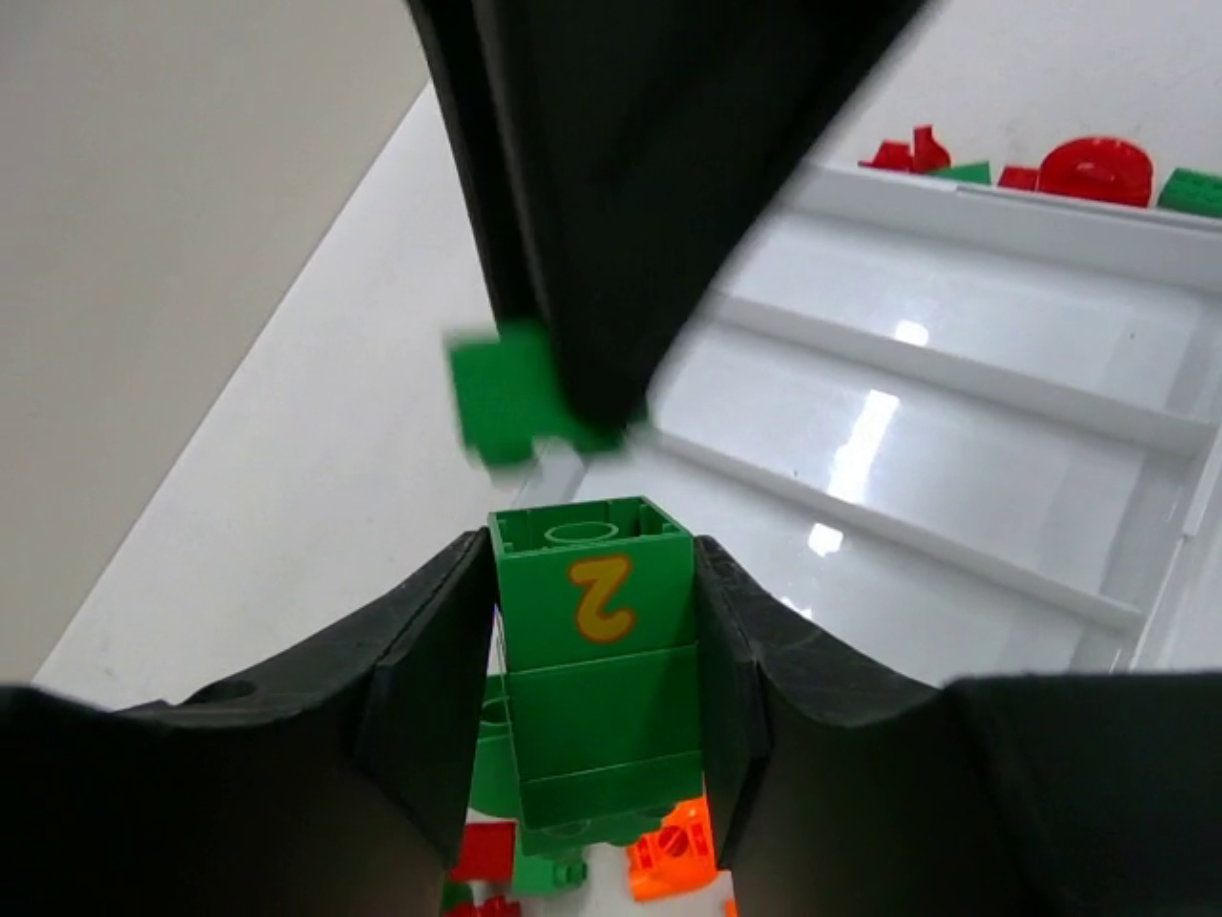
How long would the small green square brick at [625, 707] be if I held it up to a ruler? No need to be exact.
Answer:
About 31 mm.
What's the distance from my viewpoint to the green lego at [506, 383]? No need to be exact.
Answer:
About 114 mm.
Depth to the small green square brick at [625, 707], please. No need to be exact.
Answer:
About 124 mm.
